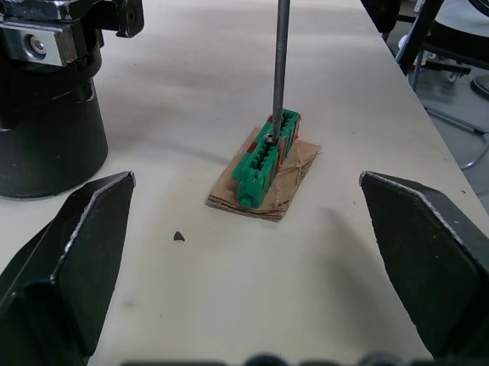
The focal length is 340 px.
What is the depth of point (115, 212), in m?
0.086
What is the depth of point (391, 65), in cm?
22.3
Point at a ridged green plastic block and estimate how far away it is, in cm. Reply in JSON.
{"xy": [255, 171], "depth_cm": 11.3}
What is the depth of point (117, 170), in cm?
13.0
